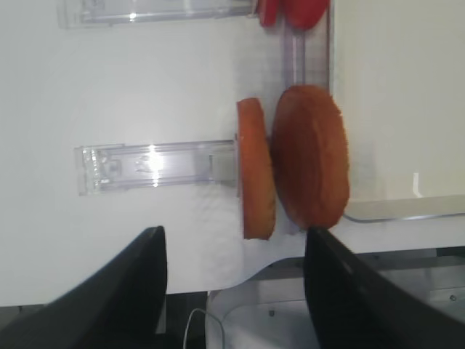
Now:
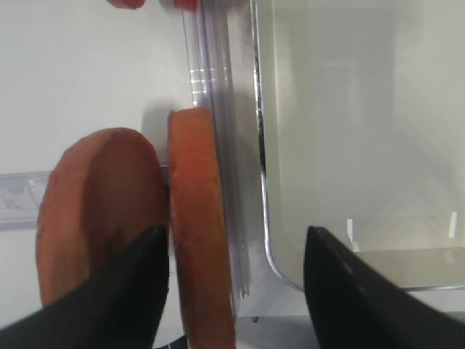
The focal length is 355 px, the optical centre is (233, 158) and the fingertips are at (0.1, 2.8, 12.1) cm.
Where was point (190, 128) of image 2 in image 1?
[318, 94]
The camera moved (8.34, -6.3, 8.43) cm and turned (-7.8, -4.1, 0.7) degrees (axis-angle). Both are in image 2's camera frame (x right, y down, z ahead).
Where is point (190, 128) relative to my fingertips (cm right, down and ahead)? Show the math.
In image 1: (318, 94)
Lens distortion: small
Without the rotation = (318, 94) rotated by (7.8, 4.1, -0.7) degrees = (348, 39)
Parallax in x = 348 - 190 = 158 px
Pixels from centre = 348 - 233 = 115 px
Depth = (focal length * move right - pixels from centre * move ahead) / parallax = (355 * 8.34 - 115 * 8.43) / 158 = (2960.7 - 969.45) / 158 = 1991.25 / 158 = 12.6 cm
Right of the camera = (x - centre x) * depth / focal length = (190 - 233) * 12.6 / 355 = -1.5 cm
Down from the camera = (y - centre y) * depth / focal length = (128 - 158) * 12.6 / 355 = -1.1 cm
From the fingertips = (right, down, depth) - fingertips = (-1.5, -1.1, 12.6) - (0.1, 2.8, 12.1) = (-1.6, -3.9, 0.5) cm
Would closing now pinch that exact spot? no
